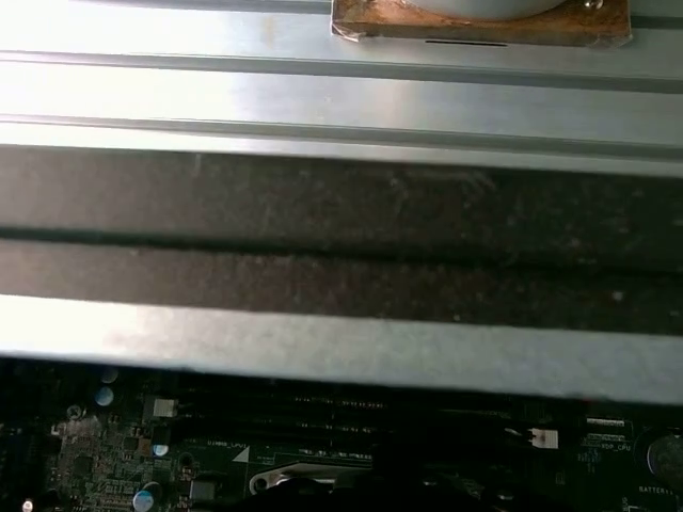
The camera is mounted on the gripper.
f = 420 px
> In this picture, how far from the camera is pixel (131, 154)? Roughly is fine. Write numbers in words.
four centimetres
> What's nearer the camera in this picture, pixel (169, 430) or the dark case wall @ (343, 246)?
the dark case wall @ (343, 246)
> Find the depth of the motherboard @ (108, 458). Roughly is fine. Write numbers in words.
seventeen centimetres
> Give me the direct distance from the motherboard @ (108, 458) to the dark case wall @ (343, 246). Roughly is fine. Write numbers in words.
eighteen centimetres
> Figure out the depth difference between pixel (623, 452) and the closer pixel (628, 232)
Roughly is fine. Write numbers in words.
thirteen centimetres
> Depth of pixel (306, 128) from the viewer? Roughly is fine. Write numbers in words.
twenty-two centimetres
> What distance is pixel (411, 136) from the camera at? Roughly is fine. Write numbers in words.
twenty-two centimetres
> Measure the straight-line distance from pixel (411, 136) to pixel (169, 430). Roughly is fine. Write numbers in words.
eighteen centimetres
